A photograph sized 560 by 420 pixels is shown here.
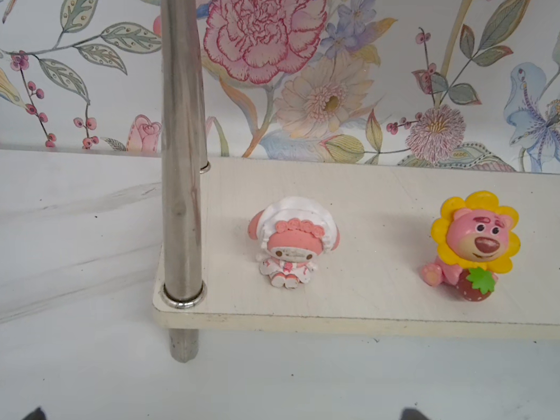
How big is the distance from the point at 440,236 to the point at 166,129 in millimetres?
200

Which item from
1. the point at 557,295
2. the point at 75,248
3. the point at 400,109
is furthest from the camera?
the point at 400,109

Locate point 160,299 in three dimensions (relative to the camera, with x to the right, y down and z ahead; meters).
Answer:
(-0.080, 0.056, 0.223)

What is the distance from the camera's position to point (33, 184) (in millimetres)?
400

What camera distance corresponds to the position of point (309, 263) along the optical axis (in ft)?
0.824

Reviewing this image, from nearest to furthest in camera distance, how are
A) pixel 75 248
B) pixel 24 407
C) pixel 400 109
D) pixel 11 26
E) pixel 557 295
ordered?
pixel 24 407 → pixel 557 295 → pixel 75 248 → pixel 11 26 → pixel 400 109

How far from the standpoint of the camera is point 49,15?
421mm

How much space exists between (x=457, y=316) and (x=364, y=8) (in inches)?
15.32

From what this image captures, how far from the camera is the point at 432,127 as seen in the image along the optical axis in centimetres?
60.4

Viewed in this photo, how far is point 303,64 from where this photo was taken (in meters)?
0.516

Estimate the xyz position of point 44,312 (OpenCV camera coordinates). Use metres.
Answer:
(-0.201, 0.082, 0.271)

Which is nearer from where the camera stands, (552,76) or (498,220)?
(498,220)

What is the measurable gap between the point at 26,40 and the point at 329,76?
40.9cm

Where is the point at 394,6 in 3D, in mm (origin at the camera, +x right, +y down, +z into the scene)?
(140, -243, 500)

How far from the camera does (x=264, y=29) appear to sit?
0.482 metres

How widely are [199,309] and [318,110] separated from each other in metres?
0.398

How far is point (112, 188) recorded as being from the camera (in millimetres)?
419

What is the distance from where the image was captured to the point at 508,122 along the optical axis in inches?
24.59

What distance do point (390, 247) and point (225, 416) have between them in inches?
6.98

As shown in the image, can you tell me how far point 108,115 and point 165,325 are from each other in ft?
1.258

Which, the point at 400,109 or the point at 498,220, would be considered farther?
the point at 400,109

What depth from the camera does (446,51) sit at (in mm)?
545
